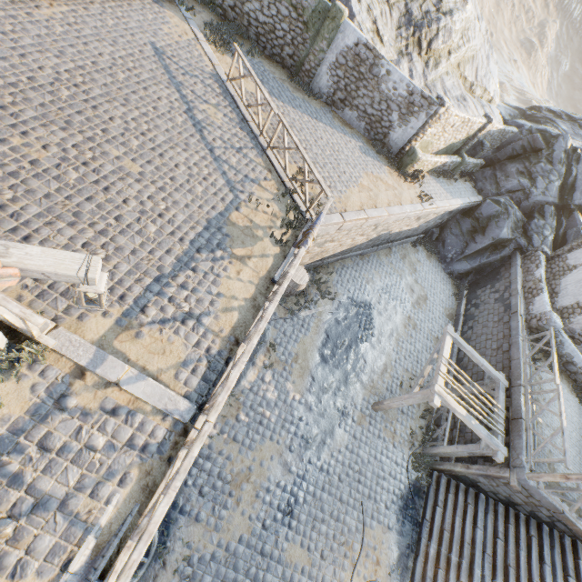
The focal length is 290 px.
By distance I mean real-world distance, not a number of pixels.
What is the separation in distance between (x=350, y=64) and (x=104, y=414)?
633 inches

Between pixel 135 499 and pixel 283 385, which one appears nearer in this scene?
pixel 135 499

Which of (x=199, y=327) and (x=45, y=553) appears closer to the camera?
(x=45, y=553)

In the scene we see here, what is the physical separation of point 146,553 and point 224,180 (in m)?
9.63

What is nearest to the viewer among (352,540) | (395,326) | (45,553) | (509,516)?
(45,553)

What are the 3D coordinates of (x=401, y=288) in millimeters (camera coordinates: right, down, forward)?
(6105, -126, 16078)

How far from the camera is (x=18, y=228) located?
5.52 m

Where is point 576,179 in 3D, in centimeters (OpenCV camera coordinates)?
(1725, -674, 1761)

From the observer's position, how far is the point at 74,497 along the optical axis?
13.8ft

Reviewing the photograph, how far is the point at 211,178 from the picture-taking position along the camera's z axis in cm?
852

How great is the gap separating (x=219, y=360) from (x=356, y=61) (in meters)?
14.4

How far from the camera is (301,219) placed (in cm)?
943

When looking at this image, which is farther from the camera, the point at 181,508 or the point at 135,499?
the point at 181,508

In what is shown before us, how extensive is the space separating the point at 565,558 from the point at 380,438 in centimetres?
626

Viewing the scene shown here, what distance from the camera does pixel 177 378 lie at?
5602mm

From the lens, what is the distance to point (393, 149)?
15.1 m

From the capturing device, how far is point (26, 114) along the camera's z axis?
6703mm

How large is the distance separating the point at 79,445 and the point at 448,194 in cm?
1936

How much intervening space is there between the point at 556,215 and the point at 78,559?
25226mm

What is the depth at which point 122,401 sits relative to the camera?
5020 millimetres

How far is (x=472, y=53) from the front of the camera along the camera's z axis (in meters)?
21.3

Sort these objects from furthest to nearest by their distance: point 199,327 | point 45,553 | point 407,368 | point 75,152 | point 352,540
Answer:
point 407,368 → point 352,540 → point 75,152 → point 199,327 → point 45,553

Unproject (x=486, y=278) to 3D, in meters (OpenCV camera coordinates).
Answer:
(12.26, -0.77, 18.30)
